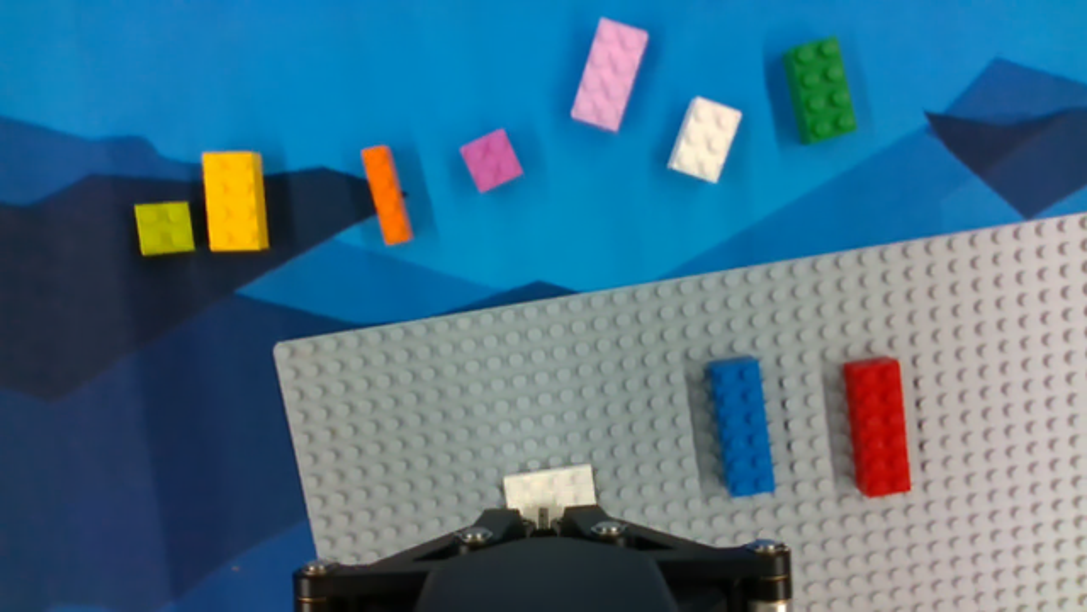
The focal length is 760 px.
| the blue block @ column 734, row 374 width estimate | 16 mm |
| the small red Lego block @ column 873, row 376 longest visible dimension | 48 mm |
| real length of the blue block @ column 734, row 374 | 49 mm |
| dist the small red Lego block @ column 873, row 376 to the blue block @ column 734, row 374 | 48 mm |
